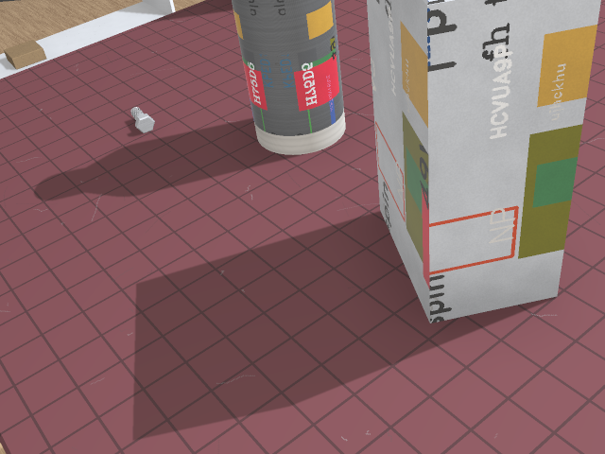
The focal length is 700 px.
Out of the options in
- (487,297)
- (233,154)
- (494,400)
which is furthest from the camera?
(233,154)

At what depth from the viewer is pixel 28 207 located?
0.47 m

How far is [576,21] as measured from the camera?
0.26m

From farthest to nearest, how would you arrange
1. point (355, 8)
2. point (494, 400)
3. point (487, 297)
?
point (355, 8), point (487, 297), point (494, 400)

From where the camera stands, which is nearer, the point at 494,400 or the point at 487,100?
the point at 487,100

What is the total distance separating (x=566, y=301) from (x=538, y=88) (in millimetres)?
123

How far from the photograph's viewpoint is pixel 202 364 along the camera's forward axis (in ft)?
1.13

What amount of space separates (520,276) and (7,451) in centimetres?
25.1

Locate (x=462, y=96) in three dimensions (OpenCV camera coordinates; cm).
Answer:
(6.2, -5.0, 27.1)

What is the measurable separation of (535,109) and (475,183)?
3.9 cm

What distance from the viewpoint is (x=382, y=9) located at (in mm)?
313

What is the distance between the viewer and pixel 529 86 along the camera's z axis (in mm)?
273

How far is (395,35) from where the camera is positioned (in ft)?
0.98

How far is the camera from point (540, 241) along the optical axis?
1.067ft

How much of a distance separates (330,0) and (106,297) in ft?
0.73

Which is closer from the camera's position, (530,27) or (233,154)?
(530,27)

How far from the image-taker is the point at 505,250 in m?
0.33

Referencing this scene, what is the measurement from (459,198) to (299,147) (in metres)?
0.19

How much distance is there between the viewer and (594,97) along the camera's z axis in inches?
19.37

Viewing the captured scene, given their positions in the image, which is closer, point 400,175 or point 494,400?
point 494,400

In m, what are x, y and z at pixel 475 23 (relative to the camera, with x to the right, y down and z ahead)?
(0.062, -0.073, 0.253)

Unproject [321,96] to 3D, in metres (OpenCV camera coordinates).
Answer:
(0.013, -0.085, 0.460)
